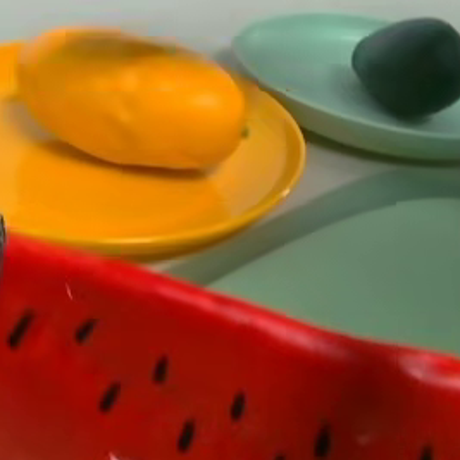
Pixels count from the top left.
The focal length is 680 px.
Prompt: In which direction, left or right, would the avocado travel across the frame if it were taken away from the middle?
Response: right

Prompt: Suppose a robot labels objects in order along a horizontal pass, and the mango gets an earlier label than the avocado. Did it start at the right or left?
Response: left

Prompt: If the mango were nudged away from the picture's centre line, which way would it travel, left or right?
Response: left

